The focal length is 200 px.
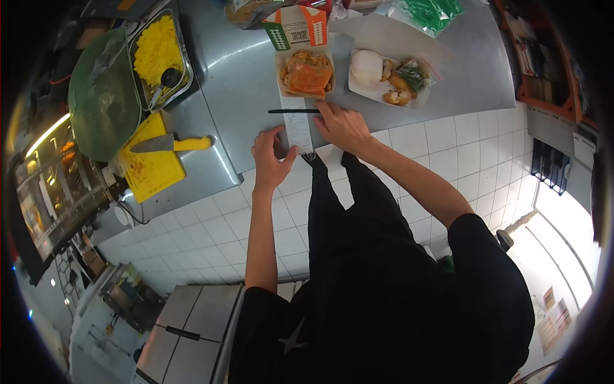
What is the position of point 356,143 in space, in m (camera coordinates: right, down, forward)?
(0.103, -0.108, 0.380)

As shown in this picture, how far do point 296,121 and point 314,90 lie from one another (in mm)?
102

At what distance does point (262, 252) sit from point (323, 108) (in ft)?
1.127

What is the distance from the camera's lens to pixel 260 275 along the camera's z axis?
412mm

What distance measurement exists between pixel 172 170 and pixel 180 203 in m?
0.134

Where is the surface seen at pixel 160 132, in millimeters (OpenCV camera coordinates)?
(-457, -202, 464)

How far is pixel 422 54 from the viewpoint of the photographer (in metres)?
0.264

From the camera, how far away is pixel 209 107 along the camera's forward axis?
1.463 feet

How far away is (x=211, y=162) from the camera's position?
50.6 cm

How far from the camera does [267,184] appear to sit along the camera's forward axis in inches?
16.98

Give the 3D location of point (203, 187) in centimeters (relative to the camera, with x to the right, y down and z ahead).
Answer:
(-32.1, -2.8, 55.2)

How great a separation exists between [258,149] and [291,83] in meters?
0.175

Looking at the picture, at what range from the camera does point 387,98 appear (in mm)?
367

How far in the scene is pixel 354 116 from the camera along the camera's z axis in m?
0.372

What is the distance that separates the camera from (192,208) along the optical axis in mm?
1647

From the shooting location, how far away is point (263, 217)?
1.435 feet

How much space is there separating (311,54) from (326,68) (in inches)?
2.21
